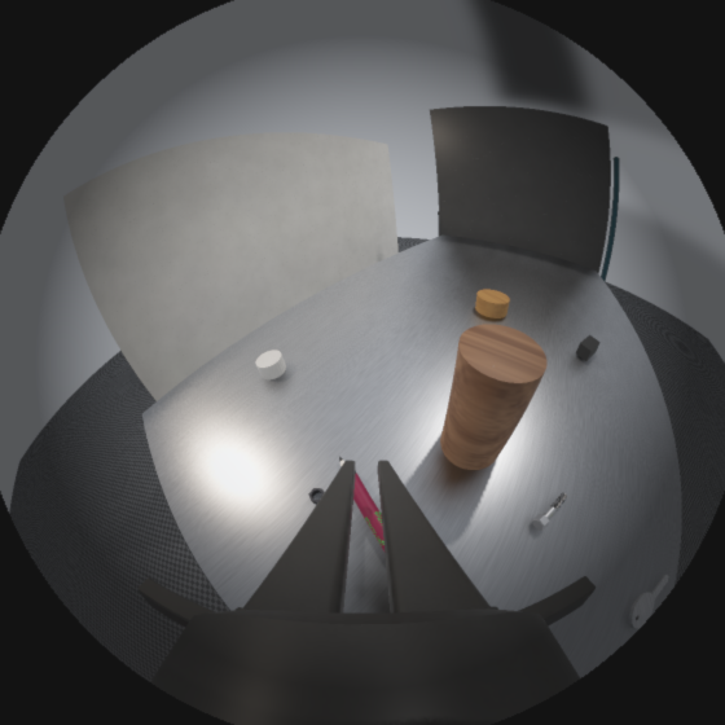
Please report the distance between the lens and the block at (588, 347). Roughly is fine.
It's 18cm away.
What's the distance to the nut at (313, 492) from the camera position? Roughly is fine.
Its depth is about 13cm.
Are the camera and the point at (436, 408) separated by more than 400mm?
No
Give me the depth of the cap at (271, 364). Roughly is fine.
I'd say 22cm.
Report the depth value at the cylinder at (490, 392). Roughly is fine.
Roughly 9cm.
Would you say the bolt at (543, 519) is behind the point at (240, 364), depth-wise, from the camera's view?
No
